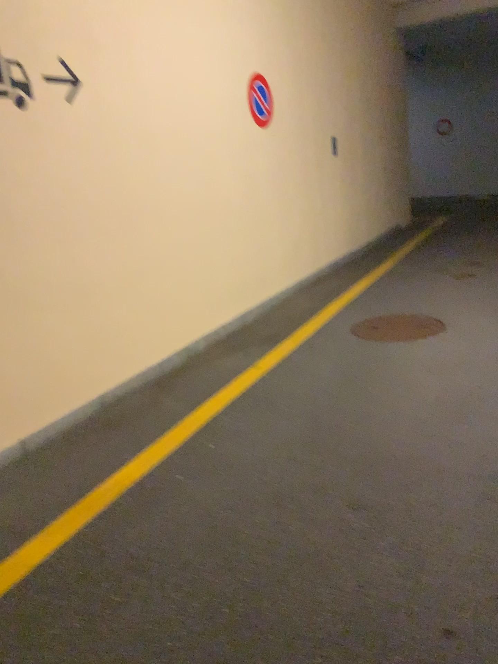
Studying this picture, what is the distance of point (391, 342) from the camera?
4.33 metres

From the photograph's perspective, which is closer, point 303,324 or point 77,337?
point 77,337

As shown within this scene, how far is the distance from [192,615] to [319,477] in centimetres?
95

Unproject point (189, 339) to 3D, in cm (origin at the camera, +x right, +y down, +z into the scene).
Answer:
(-49, 13, 459)

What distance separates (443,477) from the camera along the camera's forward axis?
249cm

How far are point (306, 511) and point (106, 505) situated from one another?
0.93m

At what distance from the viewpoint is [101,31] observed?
3.58m

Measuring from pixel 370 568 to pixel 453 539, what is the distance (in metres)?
0.36

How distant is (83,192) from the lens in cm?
351

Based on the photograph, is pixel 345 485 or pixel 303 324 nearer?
pixel 345 485

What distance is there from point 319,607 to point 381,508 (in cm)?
60

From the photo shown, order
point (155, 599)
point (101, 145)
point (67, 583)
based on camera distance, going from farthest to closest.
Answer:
point (101, 145)
point (67, 583)
point (155, 599)

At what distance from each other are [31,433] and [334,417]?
1789 mm

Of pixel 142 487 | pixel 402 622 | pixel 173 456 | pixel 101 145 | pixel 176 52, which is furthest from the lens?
pixel 176 52

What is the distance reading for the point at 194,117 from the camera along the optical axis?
14.9 ft

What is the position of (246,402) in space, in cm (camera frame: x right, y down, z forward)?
(-1, 50, 356)

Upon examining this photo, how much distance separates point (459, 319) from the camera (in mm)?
4711

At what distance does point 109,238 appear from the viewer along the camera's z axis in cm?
373

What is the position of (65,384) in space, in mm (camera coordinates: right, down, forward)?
(-1145, 370, 3443)

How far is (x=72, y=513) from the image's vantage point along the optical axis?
2.54m

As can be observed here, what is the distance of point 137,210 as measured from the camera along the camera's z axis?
3.97 meters

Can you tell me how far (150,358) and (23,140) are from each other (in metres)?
1.76

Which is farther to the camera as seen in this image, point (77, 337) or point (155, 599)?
point (77, 337)
